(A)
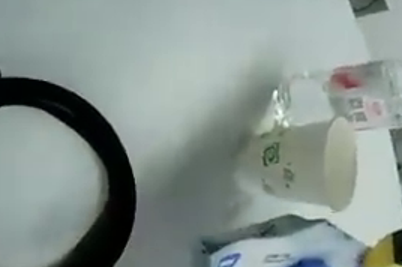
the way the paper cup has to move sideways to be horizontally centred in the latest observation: left.
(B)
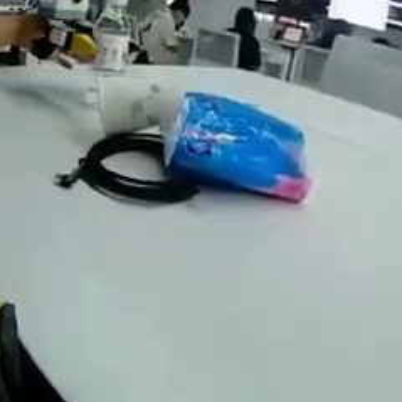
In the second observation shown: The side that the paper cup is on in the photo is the left.
